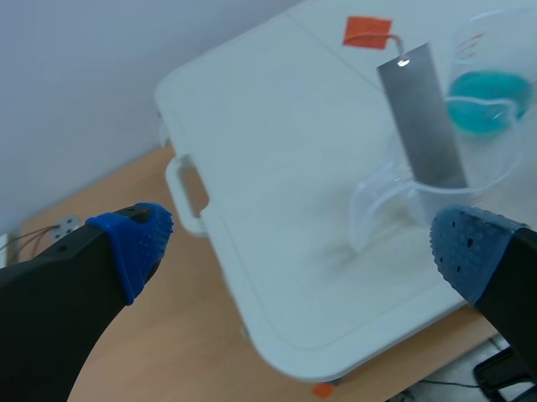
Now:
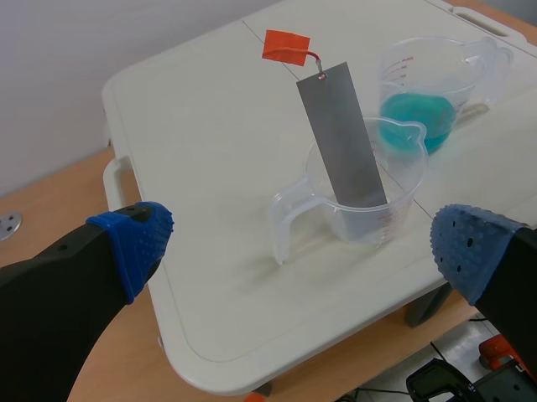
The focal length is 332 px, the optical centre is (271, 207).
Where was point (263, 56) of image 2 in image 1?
[344, 43]
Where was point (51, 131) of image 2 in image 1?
[102, 135]
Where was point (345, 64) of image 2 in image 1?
[426, 44]
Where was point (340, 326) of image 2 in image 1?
[428, 310]
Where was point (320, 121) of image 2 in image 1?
[400, 105]
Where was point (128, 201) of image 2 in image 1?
[193, 197]
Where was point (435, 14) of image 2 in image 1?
out of view
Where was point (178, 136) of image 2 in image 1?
[236, 132]
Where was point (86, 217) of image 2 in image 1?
hidden
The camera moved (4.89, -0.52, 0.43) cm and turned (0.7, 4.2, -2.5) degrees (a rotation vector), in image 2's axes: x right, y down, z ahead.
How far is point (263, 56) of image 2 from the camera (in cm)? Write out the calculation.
Match in image 1: (344, 43)
Lens distortion: small
With the camera's turn undone = (344, 43) rotated by (-0.7, -4.2, 2.5) degrees = (325, 53)
Parallax in x = 325 - 263 = 62 px
Pixels from centre = 325 - 271 = 54 px
Depth = (focal length × move right - pixels from centre × move ahead) / parallax = (332 × 4.89 - 54 × 0.43) / 62 = (1623.48 - 23.22) / 62 = 1600.26 / 62 = 25.8 cm
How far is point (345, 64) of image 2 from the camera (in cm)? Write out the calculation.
Match in image 1: (426, 44)
Lens distortion: small
With the camera's turn undone = (426, 44) rotated by (-0.7, -4.2, 2.5) degrees = (403, 60)
Parallax in x = 403 - 345 = 58 px
Pixels from centre = 403 - 271 = 132 px
Depth = (focal length × move right - pixels from centre × move ahead) / parallax = (332 × 4.89 - 132 × 0.43) / 58 = (1623.48 - 56.76) / 58 = 1566.72 / 58 = 27.0 cm
